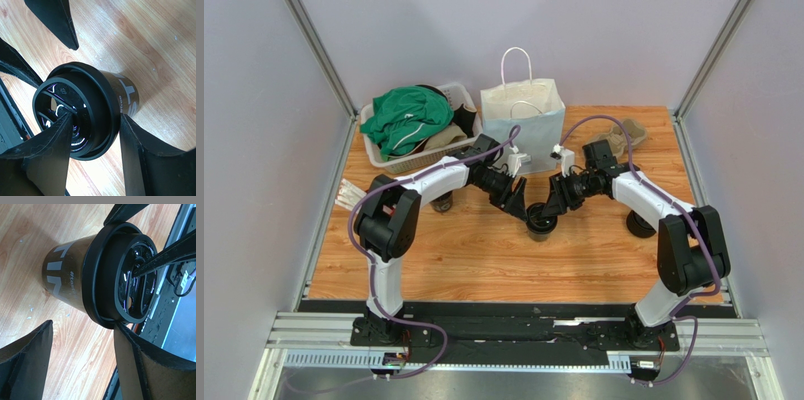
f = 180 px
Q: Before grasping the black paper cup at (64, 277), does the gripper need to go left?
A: yes
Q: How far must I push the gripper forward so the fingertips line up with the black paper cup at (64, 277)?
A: 1.3 in
